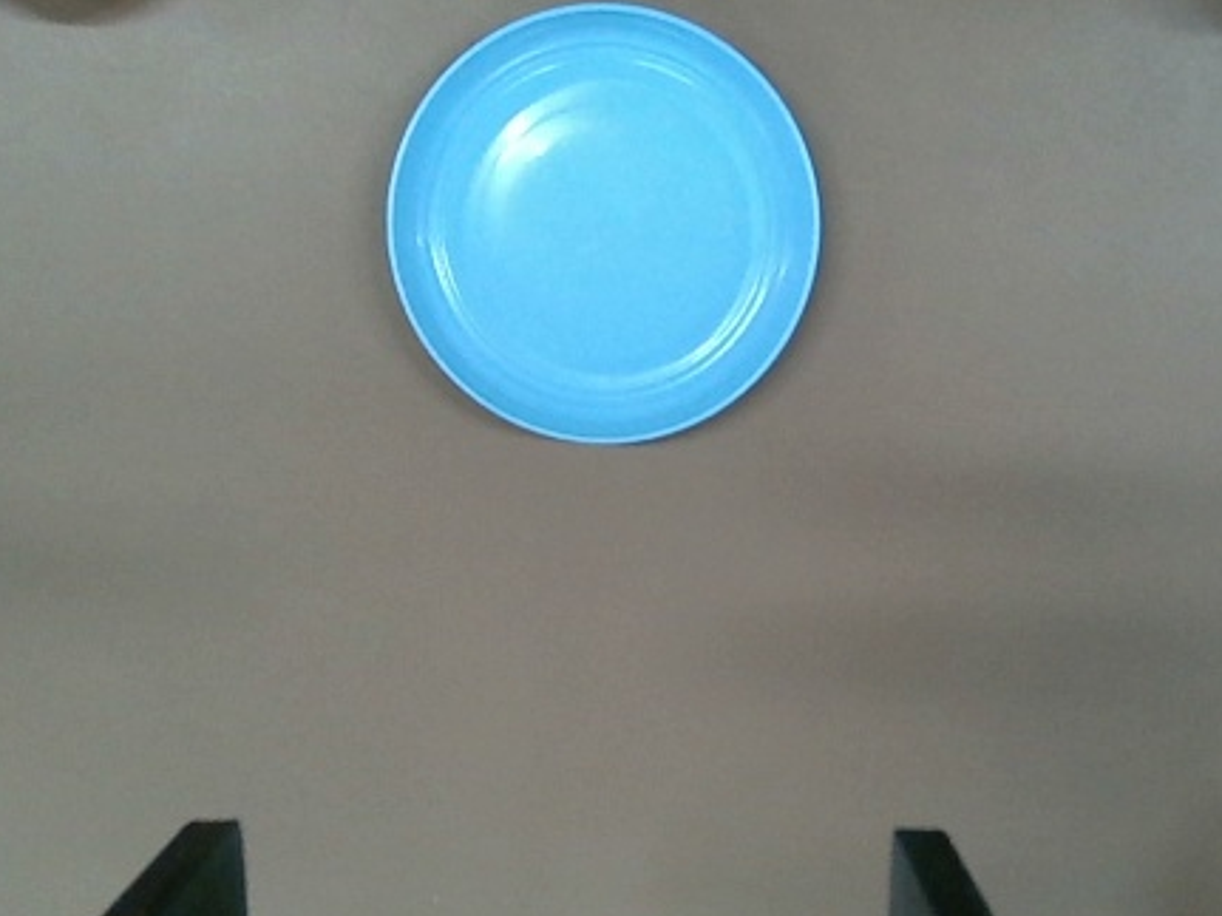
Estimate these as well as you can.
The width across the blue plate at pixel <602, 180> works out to 19.8 centimeters.
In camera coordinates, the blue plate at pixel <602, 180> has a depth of 51.2 centimeters.
